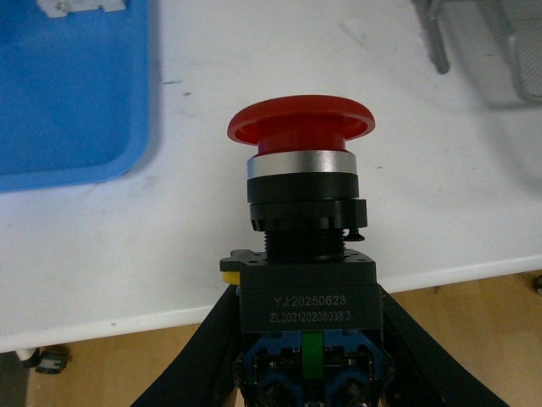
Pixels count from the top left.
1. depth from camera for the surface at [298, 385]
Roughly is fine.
approx. 3 in
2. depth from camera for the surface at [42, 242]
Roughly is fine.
approx. 10 in
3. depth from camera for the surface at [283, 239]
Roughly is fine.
approx. 3 in
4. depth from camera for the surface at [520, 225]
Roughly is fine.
approx. 11 in
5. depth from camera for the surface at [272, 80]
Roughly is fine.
approx. 12 in
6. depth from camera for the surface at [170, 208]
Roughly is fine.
approx. 10 in
